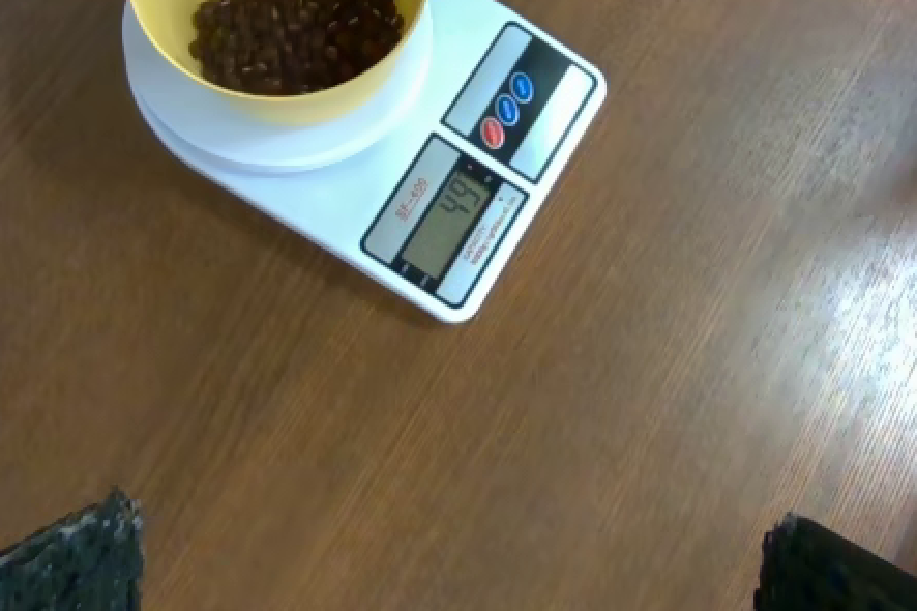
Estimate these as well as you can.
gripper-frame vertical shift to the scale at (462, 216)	2.9 centimetres down
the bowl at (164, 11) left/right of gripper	Left
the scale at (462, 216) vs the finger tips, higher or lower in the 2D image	Higher
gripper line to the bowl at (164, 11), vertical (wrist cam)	6.1 centimetres up
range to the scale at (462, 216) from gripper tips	23.8 centimetres
